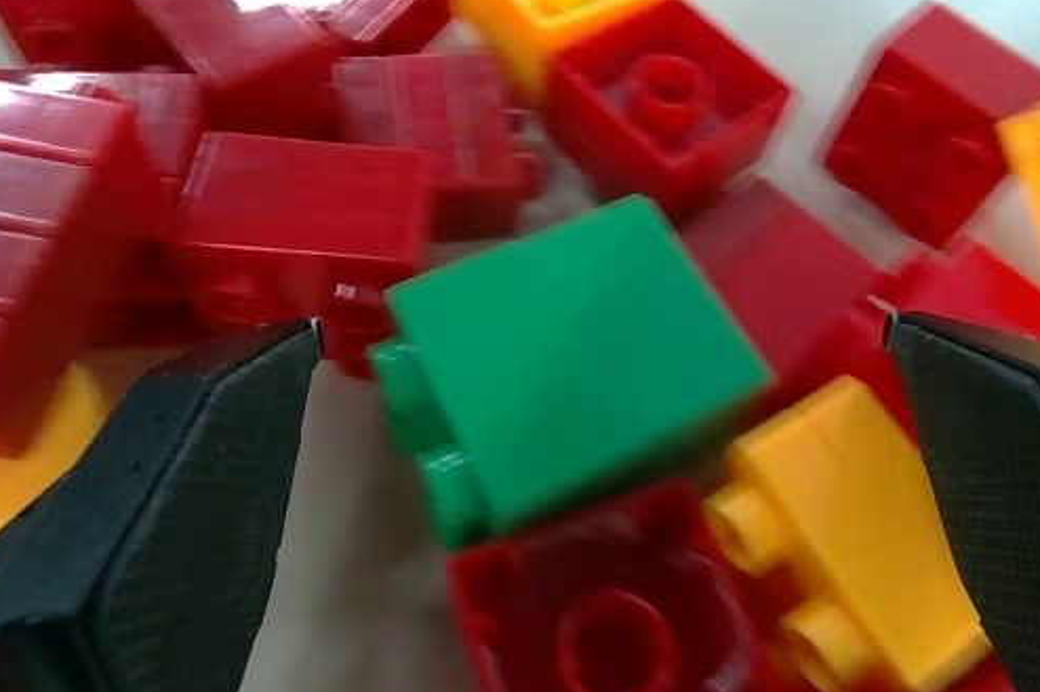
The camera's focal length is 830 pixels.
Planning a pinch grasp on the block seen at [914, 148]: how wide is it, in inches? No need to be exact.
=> 1 inch
